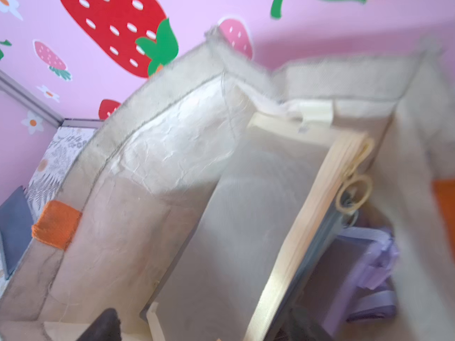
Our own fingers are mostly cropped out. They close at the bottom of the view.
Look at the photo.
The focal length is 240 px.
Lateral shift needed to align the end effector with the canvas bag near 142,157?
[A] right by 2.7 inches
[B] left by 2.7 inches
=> B
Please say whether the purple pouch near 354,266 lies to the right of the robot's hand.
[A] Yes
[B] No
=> A
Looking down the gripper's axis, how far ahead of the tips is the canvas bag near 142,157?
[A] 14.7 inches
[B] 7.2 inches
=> B
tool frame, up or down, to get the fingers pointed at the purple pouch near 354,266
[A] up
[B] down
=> B
